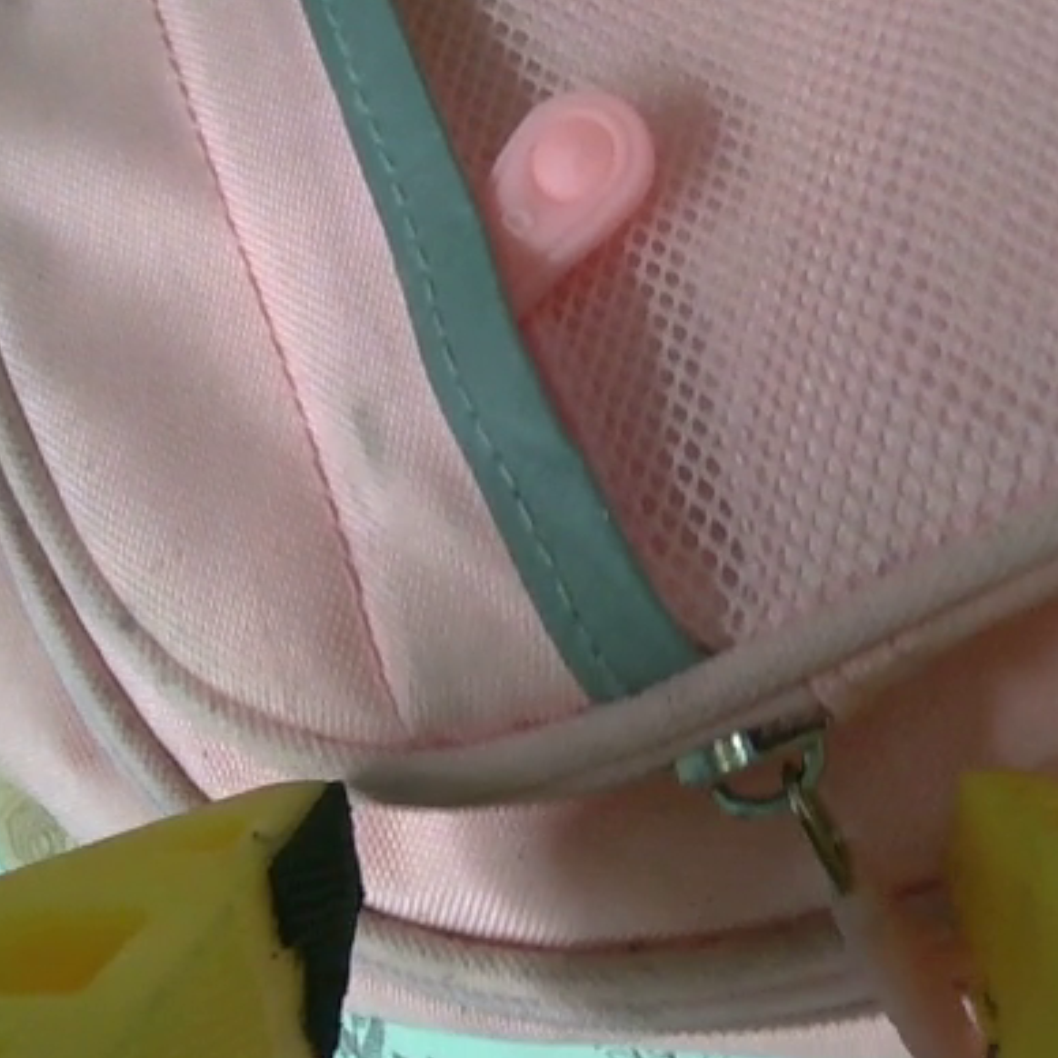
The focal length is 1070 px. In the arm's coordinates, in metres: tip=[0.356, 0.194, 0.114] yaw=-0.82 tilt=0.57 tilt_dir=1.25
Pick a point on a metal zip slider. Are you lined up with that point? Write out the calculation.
Metal zip slider: pixel (759, 764)
Spot straight below the gripper: (648, 827)
Offset right in the picture: about 0.012 m
Offset up in the picture: about 0.010 m
Picture right, in the arm's axes = (cos(yaw), sin(yaw)) = (cos(-0.82), sin(-0.82)) = (0.682, -0.731)
Picture up, in the arm's axes = (-sin(yaw), cos(yaw)) = (0.731, 0.682)
Move = offset right * picture right + offset up * picture up = 0.012 * (0.682, -0.731) + 0.010 * (0.731, 0.682) = (0.015, -0.002) m
Goal = tip + move = (0.356, 0.194) + (0.015, -0.002) = (0.371, 0.192) m
Length of the move = sqrt(0.015^2 + (-0.002)^2) = 0.015 m
Lined up (within 0.02 m)? 0.015 < 0.02, so yes
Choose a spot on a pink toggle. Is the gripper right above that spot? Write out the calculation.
Pink toggle: pixel (573, 178)
Spot straight below the gripper: (648, 827)
Offset right in the picture: about -0.002 m
Offset up in the picture: about 0.055 m
Picture right, in the arm's axes = (cos(yaw), sin(yaw)) = (cos(-0.82), sin(-0.82)) = (0.682, -0.731)
Picture up, in the arm's axes = (-sin(yaw), cos(yaw)) = (0.731, 0.682)
Move = offset right * picture right + offset up * picture up = -0.002 * (0.682, -0.731) + 0.055 * (0.731, 0.682) = (0.039, 0.039) m
Goal = tip + move = (0.356, 0.194) + (0.039, 0.039) = (0.395, 0.233) m
Length of the move = sqrt(0.039^2 + 0.039^2) = 0.055 m
Lined up (within 0.02 m)? 0.055 >= 0.02, so no
